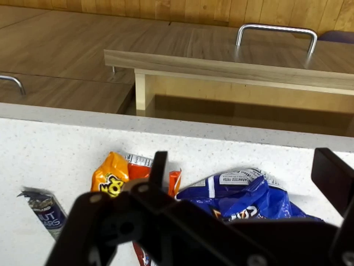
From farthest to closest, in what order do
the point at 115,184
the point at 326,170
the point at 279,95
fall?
the point at 279,95 → the point at 115,184 → the point at 326,170

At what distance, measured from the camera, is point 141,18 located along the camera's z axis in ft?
3.504

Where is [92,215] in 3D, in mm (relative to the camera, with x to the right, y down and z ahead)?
(-30, 29, 98)

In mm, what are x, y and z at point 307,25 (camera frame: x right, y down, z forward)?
(507, -415, 1015)

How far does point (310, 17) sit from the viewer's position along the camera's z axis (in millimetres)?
1000

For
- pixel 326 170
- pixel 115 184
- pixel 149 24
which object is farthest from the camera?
pixel 149 24

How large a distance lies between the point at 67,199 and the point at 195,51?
27.7 centimetres

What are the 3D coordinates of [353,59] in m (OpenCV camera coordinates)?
(0.238, -0.099, 0.351)

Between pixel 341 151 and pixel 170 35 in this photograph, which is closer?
pixel 341 151

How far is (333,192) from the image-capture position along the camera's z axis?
0.133 meters

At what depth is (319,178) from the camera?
0.147m

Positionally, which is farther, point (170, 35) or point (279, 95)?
point (279, 95)

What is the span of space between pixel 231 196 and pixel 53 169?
23.8 cm

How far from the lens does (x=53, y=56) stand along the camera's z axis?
608mm

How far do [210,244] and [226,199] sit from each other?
0.830 feet

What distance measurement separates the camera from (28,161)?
36.6 cm

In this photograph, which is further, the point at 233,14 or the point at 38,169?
the point at 233,14

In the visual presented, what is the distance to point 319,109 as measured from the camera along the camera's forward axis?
1.458 ft

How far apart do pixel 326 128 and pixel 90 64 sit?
48.5 centimetres

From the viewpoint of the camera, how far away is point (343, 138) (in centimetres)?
33.3

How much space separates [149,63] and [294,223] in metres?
0.268

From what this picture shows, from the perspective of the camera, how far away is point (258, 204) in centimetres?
32.0
